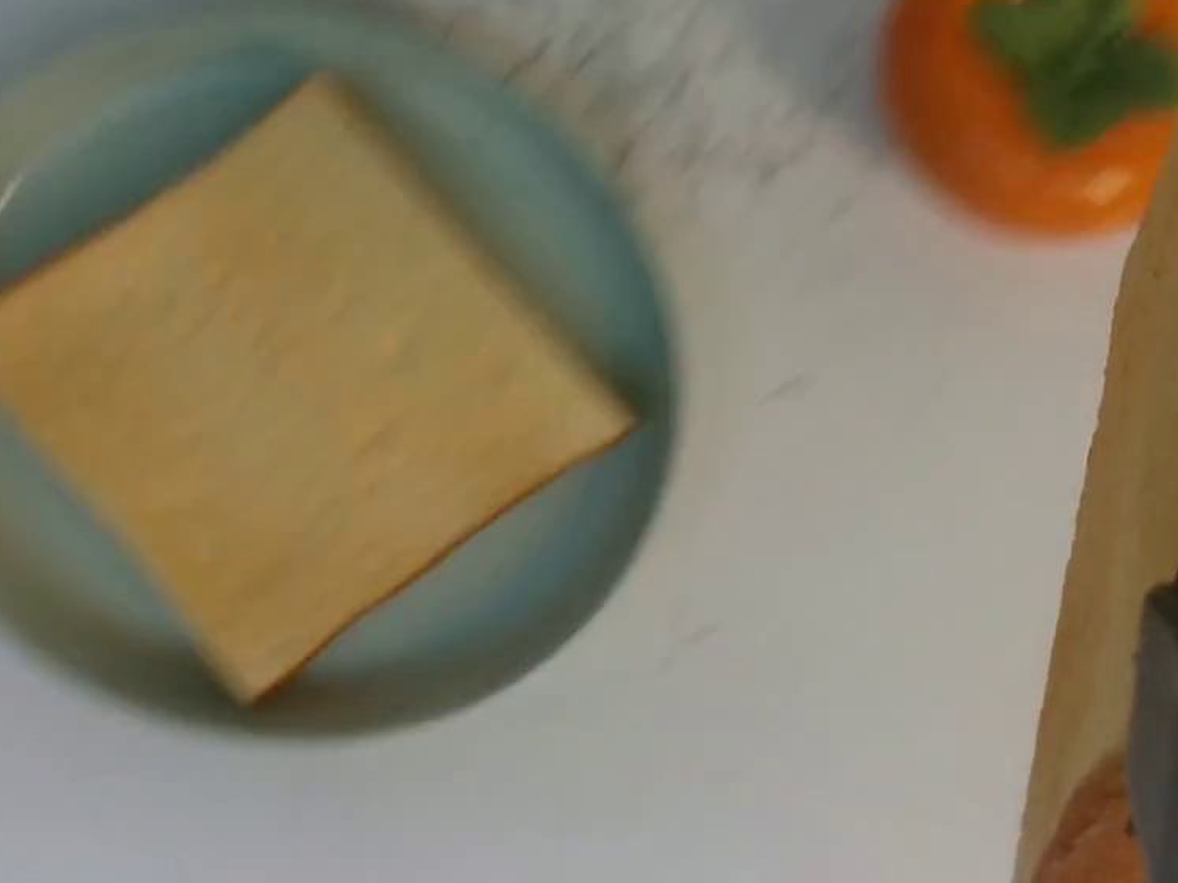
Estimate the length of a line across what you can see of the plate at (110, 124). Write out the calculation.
Actual size ≈ 18.5 cm
Edges: (169, 20), (381, 728)
Size in the image = sqrt((381 - 169)^2 + (728 - 20)^2) = 739 px
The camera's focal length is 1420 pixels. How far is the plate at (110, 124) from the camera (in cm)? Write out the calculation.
Depth = focal length * actual size / size in the image = 1420 * 18.5 / 739 = 35.5 cm
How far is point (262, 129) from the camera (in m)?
0.330
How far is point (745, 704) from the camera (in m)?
0.356
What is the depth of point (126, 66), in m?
0.358
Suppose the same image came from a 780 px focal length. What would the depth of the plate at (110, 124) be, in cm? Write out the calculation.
Depth = focal length * actual size / size in the image = 780 * 18.5 / 739 = 19.5 cm
